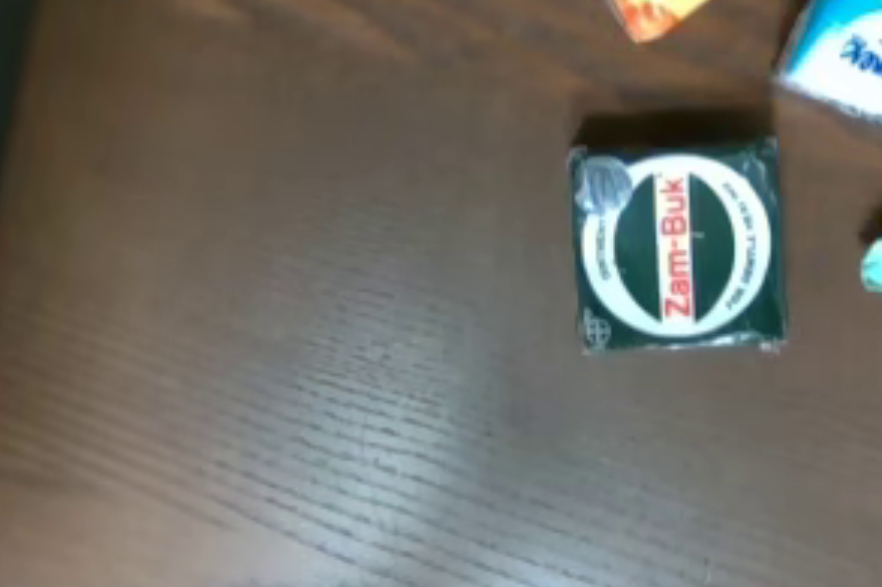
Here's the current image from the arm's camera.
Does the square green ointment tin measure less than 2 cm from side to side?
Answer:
Nope
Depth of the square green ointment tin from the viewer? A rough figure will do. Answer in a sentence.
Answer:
The square green ointment tin sits 29 cm from the camera.
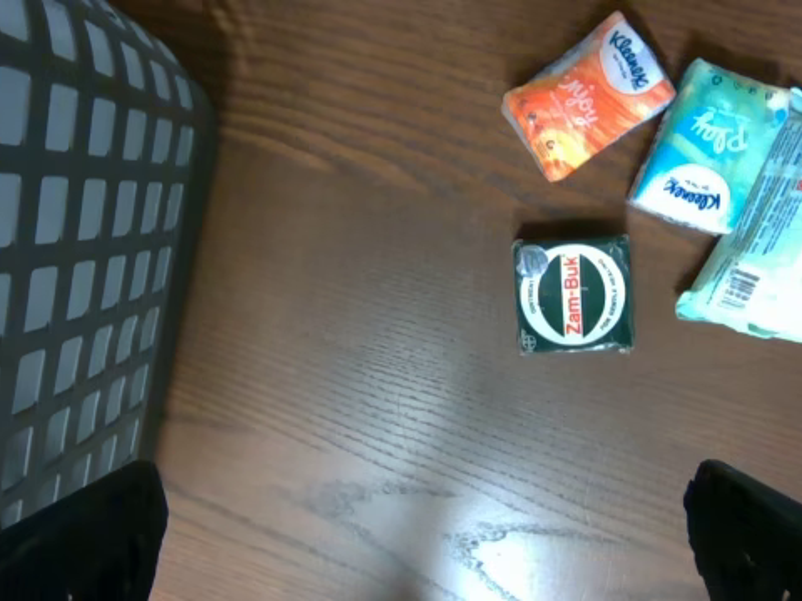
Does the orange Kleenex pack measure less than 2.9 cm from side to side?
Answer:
Nope
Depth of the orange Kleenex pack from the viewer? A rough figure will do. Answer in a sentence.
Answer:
The orange Kleenex pack sits 27 cm from the camera.
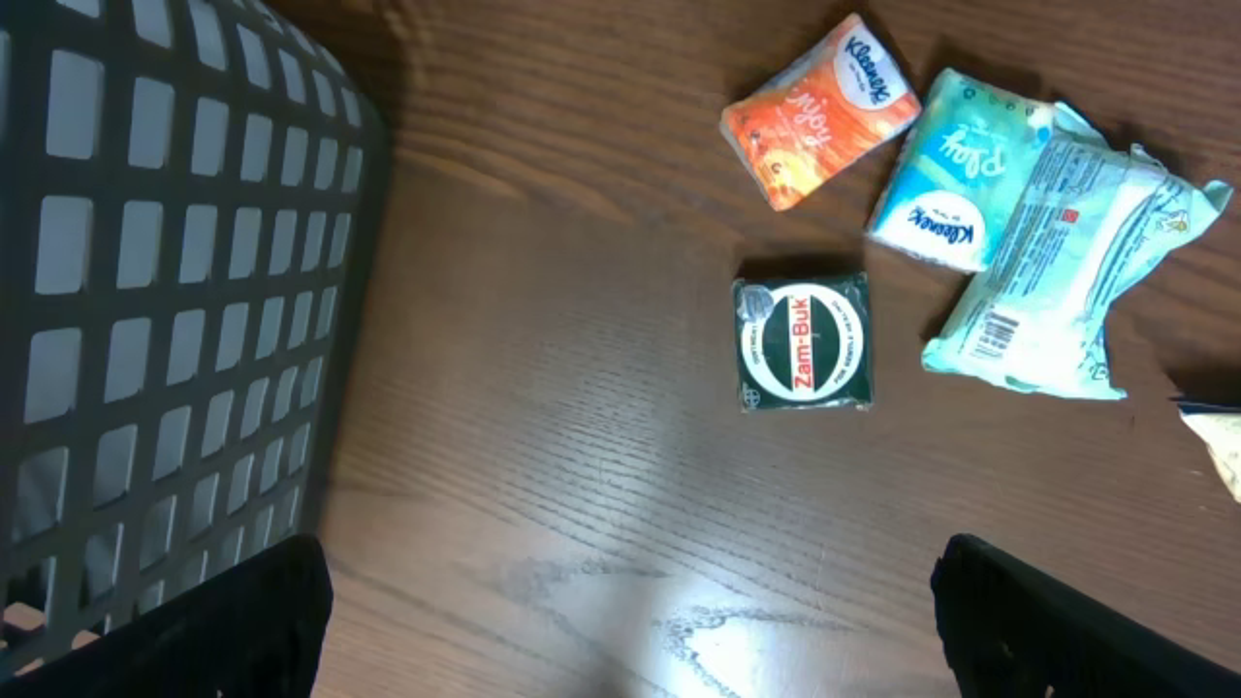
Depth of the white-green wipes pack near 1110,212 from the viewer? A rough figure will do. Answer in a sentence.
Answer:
The white-green wipes pack near 1110,212 sits 25 cm from the camera.
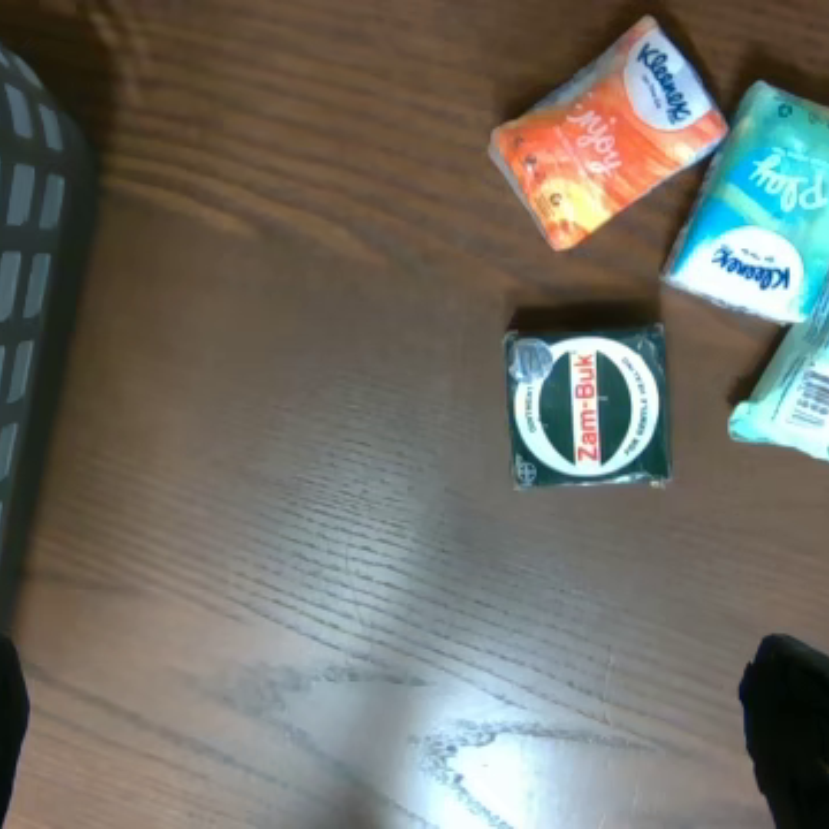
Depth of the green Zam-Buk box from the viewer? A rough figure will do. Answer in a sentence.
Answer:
The green Zam-Buk box sits 29 cm from the camera.
